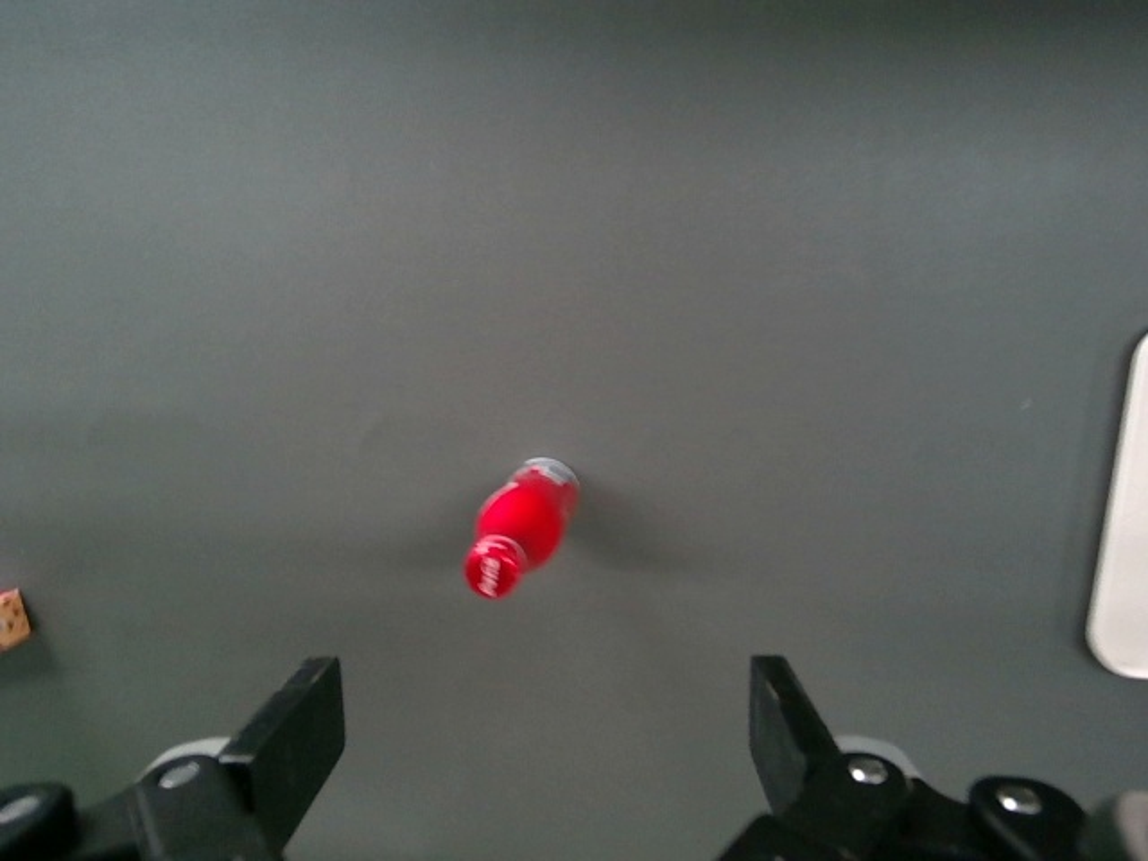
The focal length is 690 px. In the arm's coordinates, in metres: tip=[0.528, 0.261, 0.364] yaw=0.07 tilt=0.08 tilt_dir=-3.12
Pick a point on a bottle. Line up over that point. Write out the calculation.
Bottle: pixel (521, 528)
Going straight down, the gripper lands at: (608, 440)
Gap right in the image: about -0.043 m
Gap up in the image: about -0.029 m
Image right, in the arm's axes = (cos(yaw), sin(yaw)) = (cos(0.07), sin(0.07)) = (0.998, 0.070)
Image up, in the arm's axes = (-sin(yaw), cos(yaw)) = (-0.070, 0.998)
Move = gap right * image right + gap up * image up = -0.043 * (0.998, 0.070) + (-0.029) * (-0.070, 0.998) = (-0.041, -0.032) m
New position = tip + move = (0.528, 0.261) + (-0.041, -0.032) = (0.487, 0.229) m
Distance to move = sqrt((-0.041)^2 + (-0.032)^2) = 0.052 m
Already lined up (within 0.02 m)? 0.052 >= 0.02, so no
